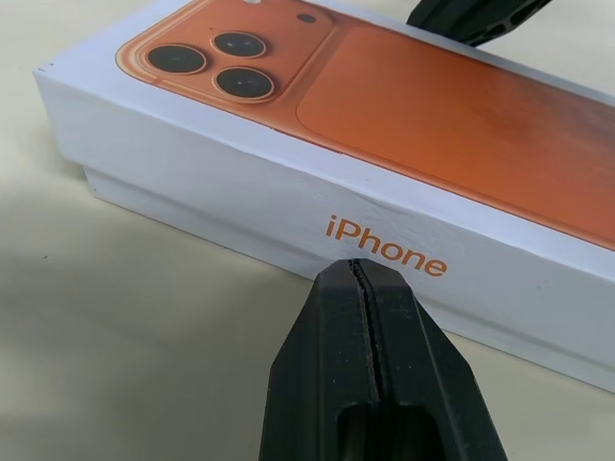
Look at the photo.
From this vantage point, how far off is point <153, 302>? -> Around 4.3 inches.
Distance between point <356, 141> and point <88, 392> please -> They're about 3.3 inches apart.
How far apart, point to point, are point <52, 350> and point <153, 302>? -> Estimated: 1.0 inches.
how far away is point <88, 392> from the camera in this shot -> The depth is 3.7 inches.
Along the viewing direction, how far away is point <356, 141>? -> Somewhere near 3.8 inches.
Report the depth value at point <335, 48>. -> Around 5.0 inches.
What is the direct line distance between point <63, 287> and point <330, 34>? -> Roughly 4.2 inches in a straight line.
